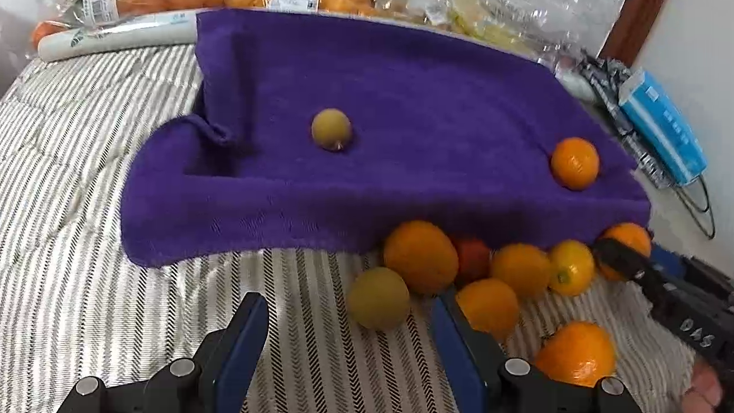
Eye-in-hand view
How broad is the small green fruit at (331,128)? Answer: 2.4 centimeters.
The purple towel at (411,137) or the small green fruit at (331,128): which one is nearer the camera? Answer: The small green fruit.
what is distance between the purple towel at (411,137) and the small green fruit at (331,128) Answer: 6.6 centimeters.
